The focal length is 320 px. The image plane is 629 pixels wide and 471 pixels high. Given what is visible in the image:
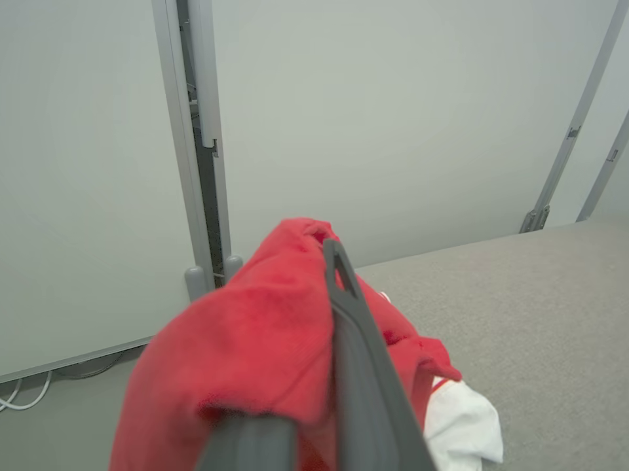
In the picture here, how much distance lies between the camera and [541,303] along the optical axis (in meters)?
0.42

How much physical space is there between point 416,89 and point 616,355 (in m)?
0.57

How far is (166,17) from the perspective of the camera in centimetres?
44.9

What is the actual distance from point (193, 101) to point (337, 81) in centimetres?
26.1

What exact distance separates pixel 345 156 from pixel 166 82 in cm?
36.2

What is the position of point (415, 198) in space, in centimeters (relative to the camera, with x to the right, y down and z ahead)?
(26.6, -9.8, 84.6)

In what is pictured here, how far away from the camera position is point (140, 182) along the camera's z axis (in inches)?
21.43

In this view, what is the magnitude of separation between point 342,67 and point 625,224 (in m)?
0.68

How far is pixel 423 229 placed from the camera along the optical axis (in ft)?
3.06

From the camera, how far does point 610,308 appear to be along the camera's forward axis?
1.362 feet

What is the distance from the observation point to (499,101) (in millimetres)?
787

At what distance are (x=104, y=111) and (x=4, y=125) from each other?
0.13 meters

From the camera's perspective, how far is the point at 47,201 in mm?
499

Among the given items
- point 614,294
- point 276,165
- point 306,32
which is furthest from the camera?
point 276,165

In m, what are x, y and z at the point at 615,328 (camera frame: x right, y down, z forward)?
(0.382, 0.118, 0.384)

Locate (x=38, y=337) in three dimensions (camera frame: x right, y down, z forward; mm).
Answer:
(-533, 198, 605)

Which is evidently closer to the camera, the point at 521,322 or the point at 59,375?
the point at 521,322

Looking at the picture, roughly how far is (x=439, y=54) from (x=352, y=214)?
391 millimetres

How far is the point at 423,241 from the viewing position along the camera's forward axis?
3.153 ft

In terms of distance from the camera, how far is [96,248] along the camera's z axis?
22.44 inches

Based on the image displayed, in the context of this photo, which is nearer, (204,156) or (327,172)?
(204,156)

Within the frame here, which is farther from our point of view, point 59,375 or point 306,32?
point 59,375

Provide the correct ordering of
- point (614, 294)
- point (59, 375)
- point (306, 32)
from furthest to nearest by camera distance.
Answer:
point (59, 375)
point (306, 32)
point (614, 294)
